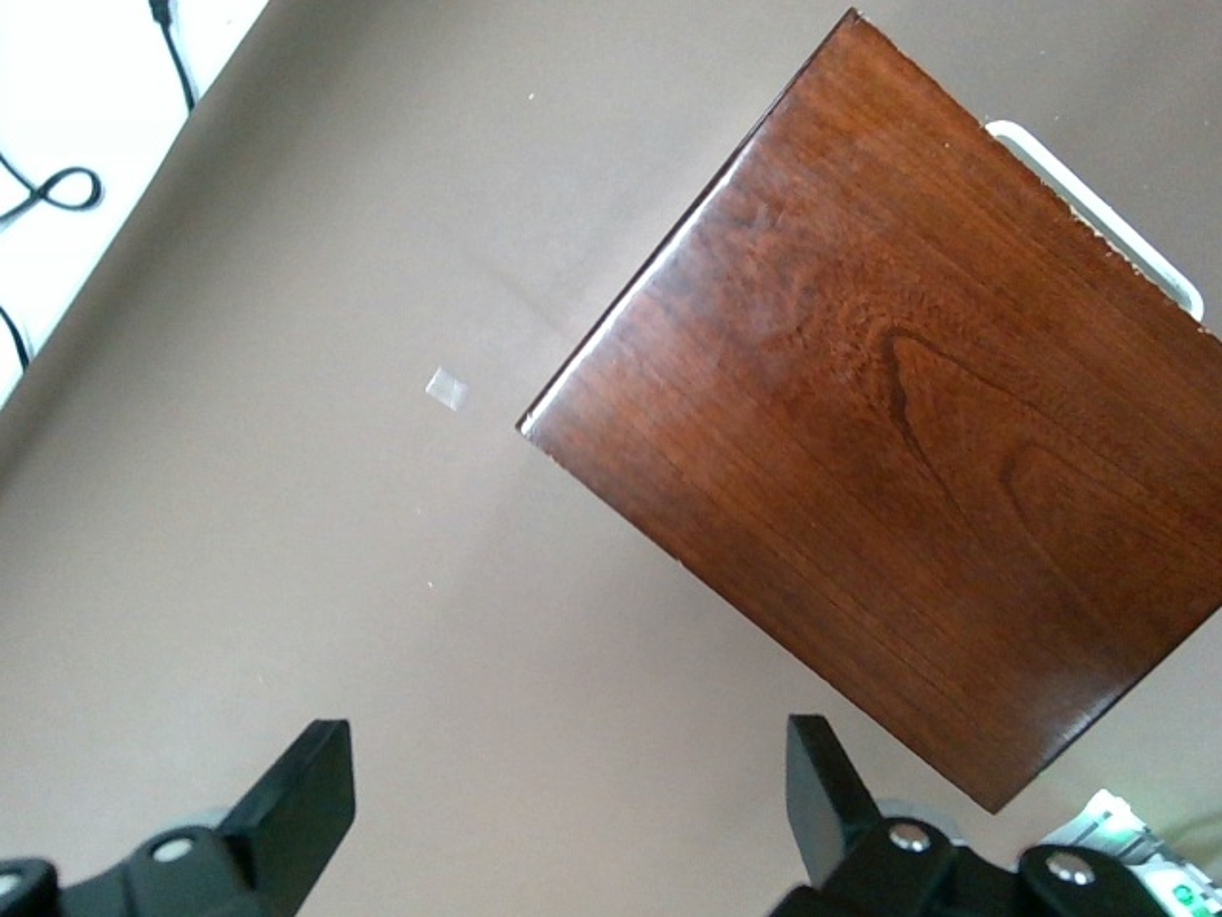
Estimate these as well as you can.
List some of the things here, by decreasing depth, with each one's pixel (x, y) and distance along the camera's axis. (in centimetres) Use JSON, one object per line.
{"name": "small clear tape piece", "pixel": [451, 392], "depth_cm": 59.5}
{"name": "brown wooden board", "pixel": [879, 388], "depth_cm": 36.9}

